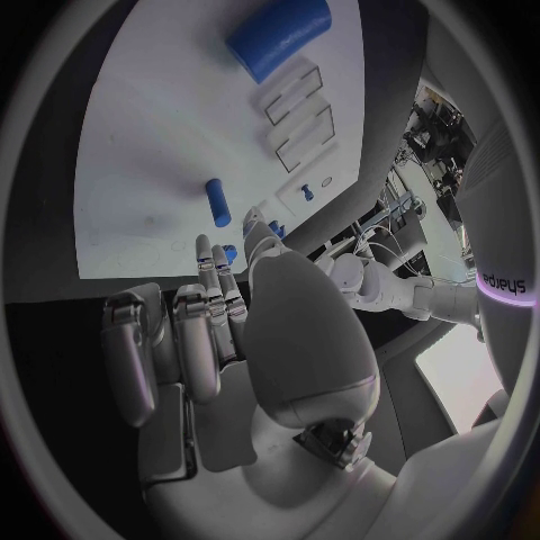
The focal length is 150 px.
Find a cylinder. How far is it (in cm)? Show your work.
Location: (214, 190)
Edges: (211, 179), (224, 225)
Size in pixels = sqrt((224 - 211)**2 + (225 - 179)**2) = 48 px
True size ~ 4.2 cm
Depth = focal length * true size / size in pixels = 150 * 4.2 / 48 = 13.1 cm
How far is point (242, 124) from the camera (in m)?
0.111
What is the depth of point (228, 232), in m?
0.243
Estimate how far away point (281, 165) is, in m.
0.178
